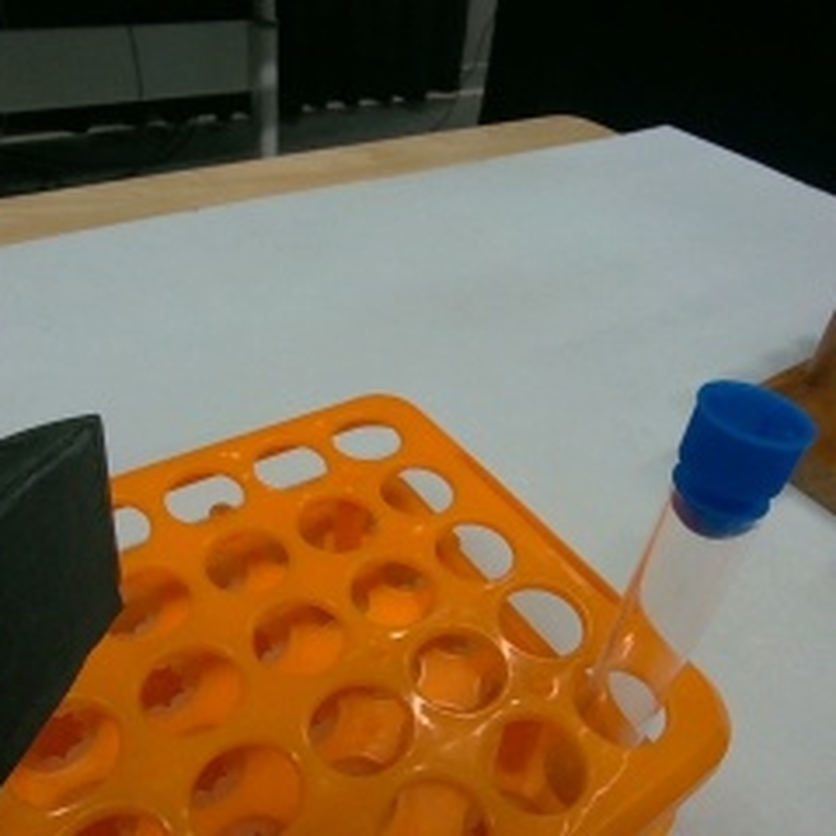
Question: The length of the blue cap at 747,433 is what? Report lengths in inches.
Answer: 0.9 in

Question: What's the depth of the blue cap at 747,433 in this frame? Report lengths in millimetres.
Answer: 104 mm

